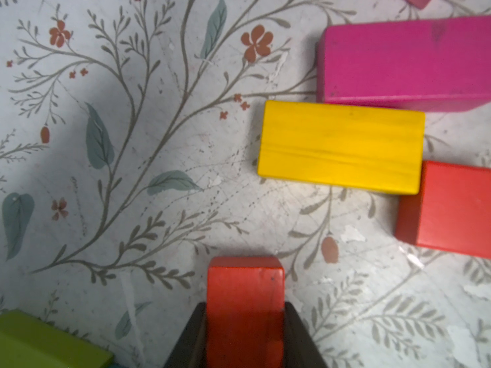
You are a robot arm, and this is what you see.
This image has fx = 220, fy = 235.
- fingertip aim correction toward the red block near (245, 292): Right 0.1 cm, up 1.9 cm.
